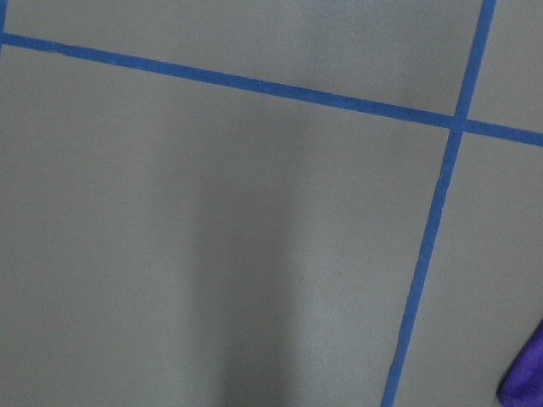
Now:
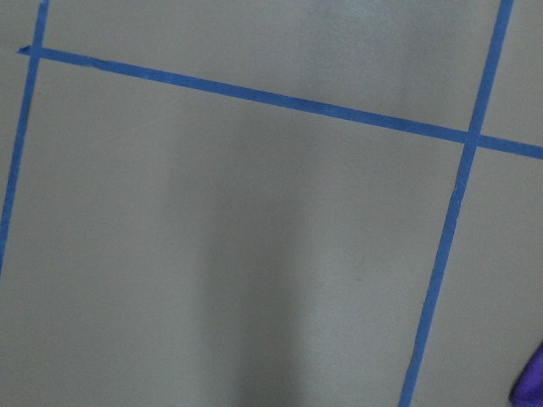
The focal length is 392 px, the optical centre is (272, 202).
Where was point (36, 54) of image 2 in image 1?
out of view
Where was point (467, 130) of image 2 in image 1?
[453, 114]
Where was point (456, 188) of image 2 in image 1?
[441, 176]
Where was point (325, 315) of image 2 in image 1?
[306, 310]
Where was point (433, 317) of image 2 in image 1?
[417, 311]
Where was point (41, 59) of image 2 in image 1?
[2, 45]
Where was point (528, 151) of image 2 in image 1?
[516, 136]
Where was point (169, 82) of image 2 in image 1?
[137, 67]
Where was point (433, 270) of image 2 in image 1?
[418, 263]
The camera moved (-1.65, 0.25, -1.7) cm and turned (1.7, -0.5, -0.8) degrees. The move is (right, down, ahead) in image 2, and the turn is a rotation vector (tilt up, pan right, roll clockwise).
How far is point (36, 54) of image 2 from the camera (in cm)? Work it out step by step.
Match in image 1: out of view, so can't triangulate
Depth by eye ≈ 36.7 cm
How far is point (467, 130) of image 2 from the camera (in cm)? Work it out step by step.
Match in image 1: (453, 114)
Lens distortion: small
Corrected for the turn = (453, 114) rotated by (-1.7, 0.5, 0.8) degrees = (457, 128)
Disparity in x = 457 − 467 = -10 px
Pixels from centre = 457 − 272 = 185 px
Depth = (focal length × move right − pixels from centre × move ahead) / disparity = (392 × (-1.65) − 185 × (-1.7)) / (-10) = (-646.8 − (-314.5)) / (-10) = -332.3 / (-10) = 33.2 cm
